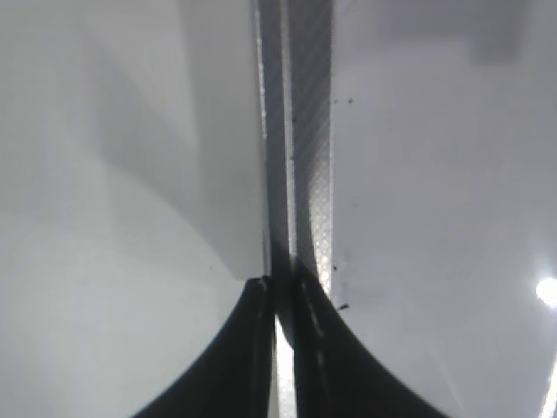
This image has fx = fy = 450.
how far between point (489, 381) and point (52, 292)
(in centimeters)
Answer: Roughly 15.5 centimeters.
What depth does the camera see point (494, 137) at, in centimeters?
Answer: Roughly 12.5 centimeters.
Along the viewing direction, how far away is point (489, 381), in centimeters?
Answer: Roughly 17.1 centimeters.
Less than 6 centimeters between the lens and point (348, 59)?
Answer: No.
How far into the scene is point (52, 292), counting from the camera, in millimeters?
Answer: Roughly 136 millimeters.
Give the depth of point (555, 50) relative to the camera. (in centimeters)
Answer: Roughly 11.5 centimeters.
